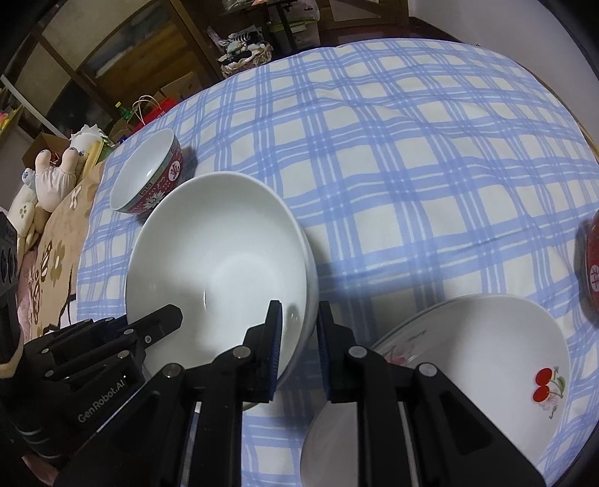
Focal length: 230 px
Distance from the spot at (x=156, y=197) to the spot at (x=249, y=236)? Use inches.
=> 5.2 inches.
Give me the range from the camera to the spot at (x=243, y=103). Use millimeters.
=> 241 millimeters.
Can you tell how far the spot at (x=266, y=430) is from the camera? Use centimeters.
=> 12.7 centimeters.
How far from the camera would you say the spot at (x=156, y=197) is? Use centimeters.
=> 20.5 centimeters.
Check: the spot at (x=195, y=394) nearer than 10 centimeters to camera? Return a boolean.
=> True
